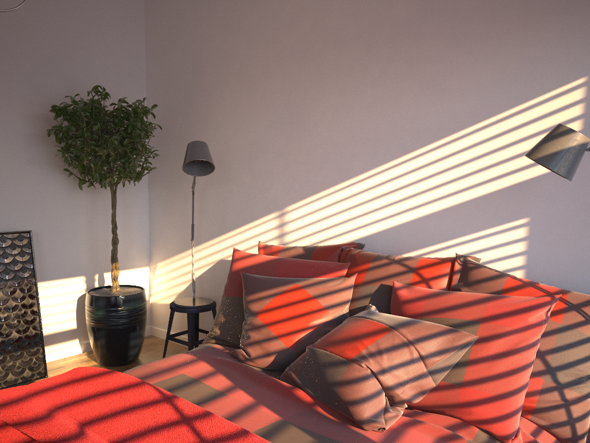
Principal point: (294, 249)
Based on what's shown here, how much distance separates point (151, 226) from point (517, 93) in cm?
306

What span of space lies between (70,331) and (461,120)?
3.20 meters

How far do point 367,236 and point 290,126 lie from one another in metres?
0.92

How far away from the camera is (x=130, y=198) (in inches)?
168

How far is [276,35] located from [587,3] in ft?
5.99

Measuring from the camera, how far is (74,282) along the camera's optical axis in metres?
3.95

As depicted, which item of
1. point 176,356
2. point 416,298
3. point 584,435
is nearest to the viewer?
point 584,435

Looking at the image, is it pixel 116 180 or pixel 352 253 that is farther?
pixel 116 180

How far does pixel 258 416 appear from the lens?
1858 mm

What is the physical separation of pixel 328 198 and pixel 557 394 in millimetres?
1715

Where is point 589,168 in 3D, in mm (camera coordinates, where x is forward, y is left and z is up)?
(2307, -1332, 368)

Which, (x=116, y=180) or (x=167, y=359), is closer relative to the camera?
(x=167, y=359)

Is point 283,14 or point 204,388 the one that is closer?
point 204,388

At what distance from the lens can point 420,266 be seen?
258 cm

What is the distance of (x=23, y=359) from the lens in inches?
135

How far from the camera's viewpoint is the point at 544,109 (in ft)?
7.87

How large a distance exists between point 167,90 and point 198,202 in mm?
952

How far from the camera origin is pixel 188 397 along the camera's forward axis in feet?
6.45

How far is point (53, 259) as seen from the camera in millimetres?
3803

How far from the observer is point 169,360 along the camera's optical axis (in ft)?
7.84

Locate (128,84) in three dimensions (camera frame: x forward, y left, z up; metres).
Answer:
(4.14, 1.35, 1.34)

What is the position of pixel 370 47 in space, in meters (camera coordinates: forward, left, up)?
(2.94, -0.43, 1.16)

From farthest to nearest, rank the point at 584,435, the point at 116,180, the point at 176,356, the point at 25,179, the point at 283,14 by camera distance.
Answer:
the point at 116,180
the point at 25,179
the point at 283,14
the point at 176,356
the point at 584,435
